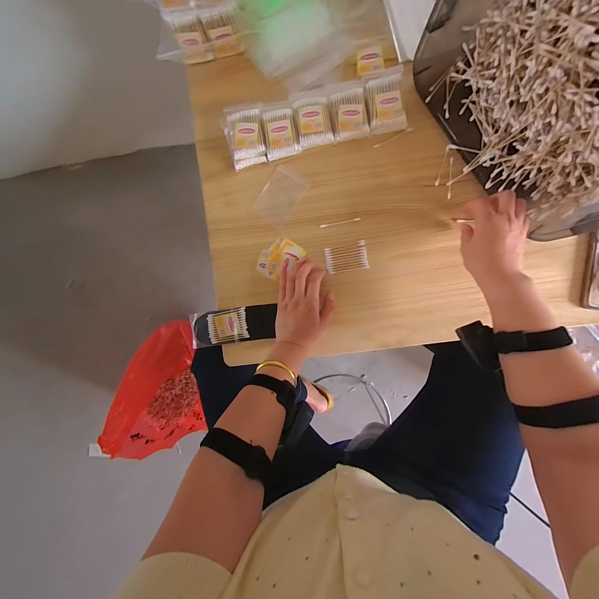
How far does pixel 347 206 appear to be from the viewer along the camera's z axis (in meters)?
0.454

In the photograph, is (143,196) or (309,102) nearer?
(309,102)

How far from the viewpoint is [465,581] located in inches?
6.47

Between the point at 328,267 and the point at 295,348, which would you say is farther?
the point at 328,267

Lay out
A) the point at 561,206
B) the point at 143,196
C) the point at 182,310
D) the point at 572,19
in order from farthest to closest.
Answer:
the point at 182,310 > the point at 143,196 > the point at 561,206 > the point at 572,19

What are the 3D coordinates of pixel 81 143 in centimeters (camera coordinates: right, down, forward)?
(-90.1, -64.6, 105.8)

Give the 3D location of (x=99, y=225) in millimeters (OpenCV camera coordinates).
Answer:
(-746, -276, 954)

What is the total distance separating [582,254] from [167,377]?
105.5 centimetres

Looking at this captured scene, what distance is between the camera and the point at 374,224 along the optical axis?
1.490ft

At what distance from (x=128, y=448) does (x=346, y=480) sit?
0.725 metres

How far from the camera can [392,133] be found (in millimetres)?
440

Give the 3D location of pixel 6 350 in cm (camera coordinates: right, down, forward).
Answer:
(-71.8, 12.6, 62.8)

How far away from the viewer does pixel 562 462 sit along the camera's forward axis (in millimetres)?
244

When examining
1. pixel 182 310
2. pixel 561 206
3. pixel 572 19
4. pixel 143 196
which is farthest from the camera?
pixel 182 310

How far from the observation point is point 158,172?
3.831 feet

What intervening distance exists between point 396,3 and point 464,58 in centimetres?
14.2

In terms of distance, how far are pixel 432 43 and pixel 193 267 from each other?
119.7cm

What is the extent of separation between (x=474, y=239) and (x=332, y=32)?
422 mm

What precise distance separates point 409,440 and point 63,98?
63.86 inches

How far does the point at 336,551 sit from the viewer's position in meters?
0.187

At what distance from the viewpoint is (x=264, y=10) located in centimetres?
50.8

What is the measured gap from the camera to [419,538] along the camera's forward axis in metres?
0.191

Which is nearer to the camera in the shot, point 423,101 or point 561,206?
point 561,206
